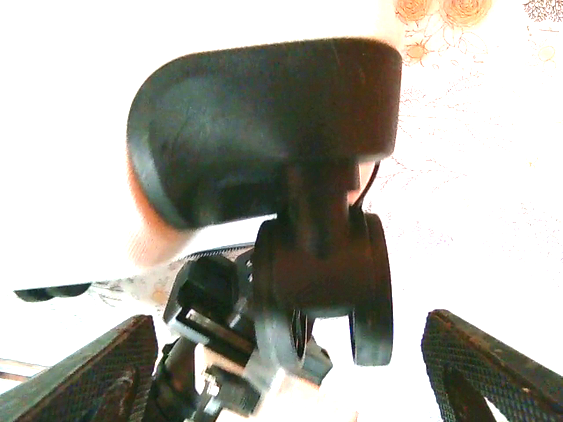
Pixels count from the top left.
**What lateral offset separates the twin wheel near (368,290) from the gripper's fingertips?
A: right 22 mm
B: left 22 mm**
A

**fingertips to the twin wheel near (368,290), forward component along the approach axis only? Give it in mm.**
7 mm

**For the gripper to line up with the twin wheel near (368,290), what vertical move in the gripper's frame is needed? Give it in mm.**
Up 8 mm

